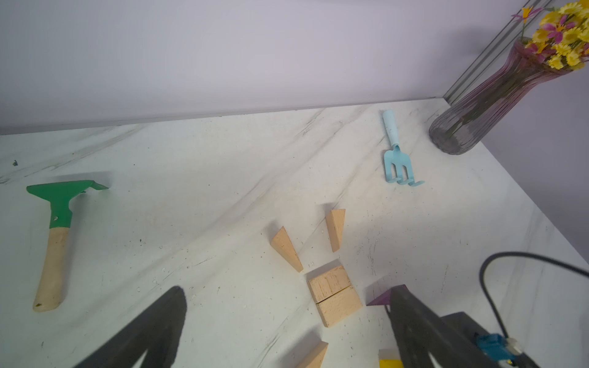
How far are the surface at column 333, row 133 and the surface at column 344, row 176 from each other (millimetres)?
Approx. 108 millimetres.
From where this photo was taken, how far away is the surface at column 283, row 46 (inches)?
Approx. 15.6 inches.
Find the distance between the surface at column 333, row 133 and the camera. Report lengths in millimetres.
Approx. 472 millimetres.
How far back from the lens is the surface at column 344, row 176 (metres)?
Approx. 0.418 metres.
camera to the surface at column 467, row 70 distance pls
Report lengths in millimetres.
Approx. 599 millimetres.
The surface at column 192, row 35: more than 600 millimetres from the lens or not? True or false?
False.
